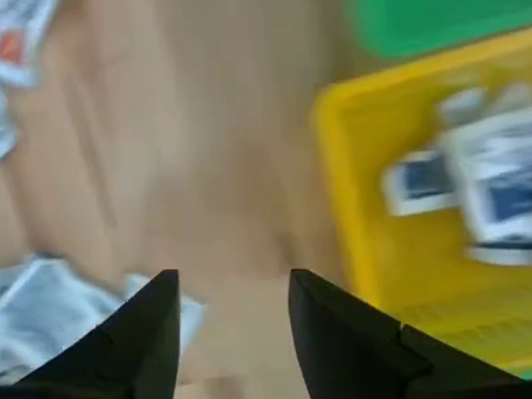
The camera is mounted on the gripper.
Q1. Robot, how far are your fingertips from the yellow basket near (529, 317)?
A. 8.3 cm B. 15.5 cm C. 29.0 cm D. 4.4 cm
A1. B. 15.5 cm

